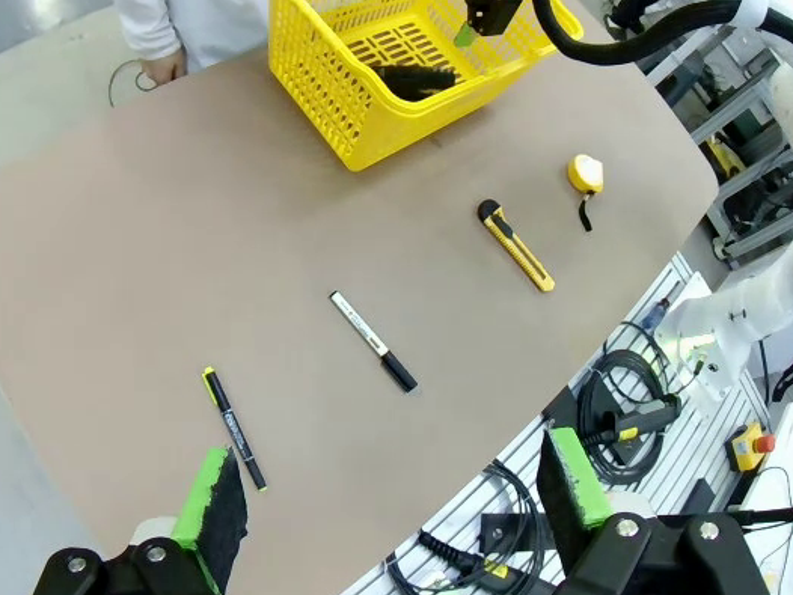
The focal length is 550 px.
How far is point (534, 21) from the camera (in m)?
0.650
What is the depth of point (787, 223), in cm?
182.2
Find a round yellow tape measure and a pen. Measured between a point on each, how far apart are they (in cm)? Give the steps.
Round yellow tape measure: at (587, 175), depth ≈ 75.5 cm
Pen: at (389, 360), depth ≈ 58.8 cm
Difference across the image ≈ 39.7 cm
Depth difference = 75.5 - 58.8 = 16.7 cm
Distance = sqrt(difference across the image^2 + depth difference^2) = sqrt(39.7^2 + 16.7^2) = 43.1 cm
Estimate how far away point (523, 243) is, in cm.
70.4
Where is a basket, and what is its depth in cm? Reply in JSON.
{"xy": [349, 12], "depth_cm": 67.9}
